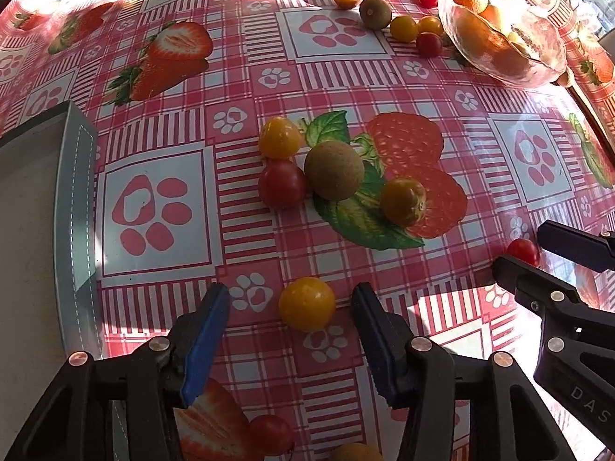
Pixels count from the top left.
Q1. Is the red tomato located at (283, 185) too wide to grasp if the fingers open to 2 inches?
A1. No.

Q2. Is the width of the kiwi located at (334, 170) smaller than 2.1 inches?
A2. Yes.

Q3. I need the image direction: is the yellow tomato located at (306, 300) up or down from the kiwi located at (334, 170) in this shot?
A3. Down.

